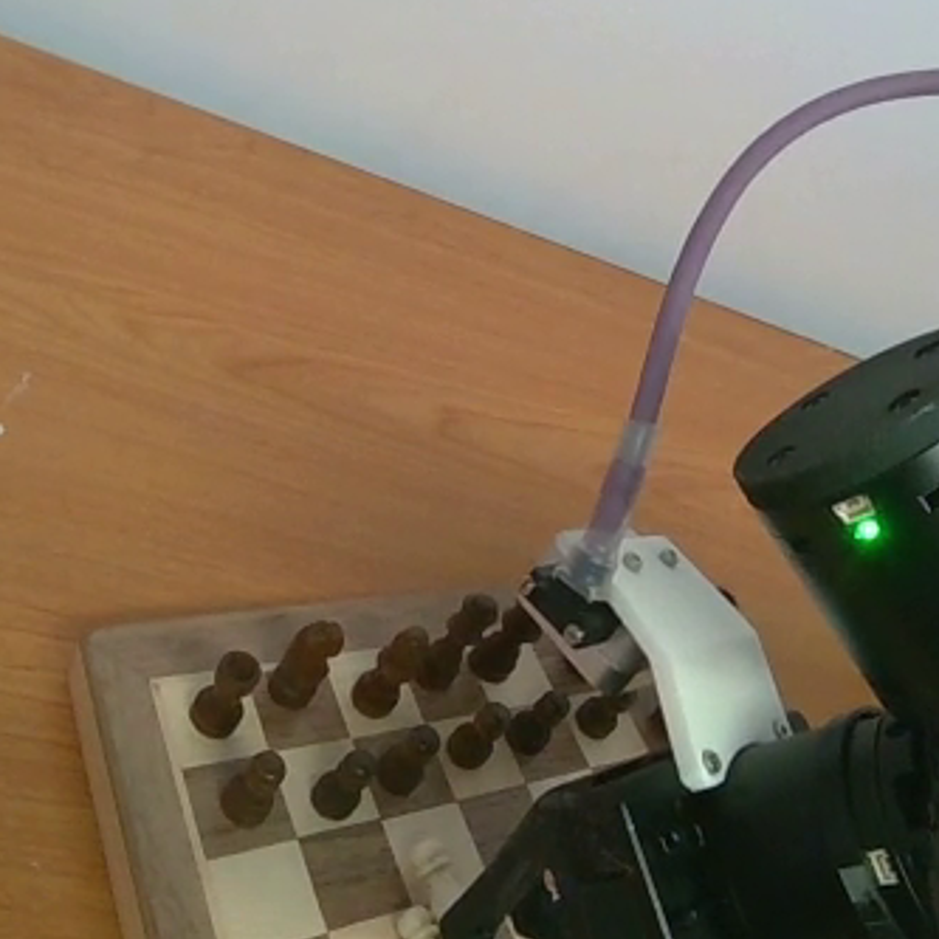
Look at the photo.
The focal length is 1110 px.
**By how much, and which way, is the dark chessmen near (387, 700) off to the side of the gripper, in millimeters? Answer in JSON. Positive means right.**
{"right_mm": -20}

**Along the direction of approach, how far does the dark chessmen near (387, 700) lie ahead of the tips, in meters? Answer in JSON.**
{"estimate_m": 0.238}

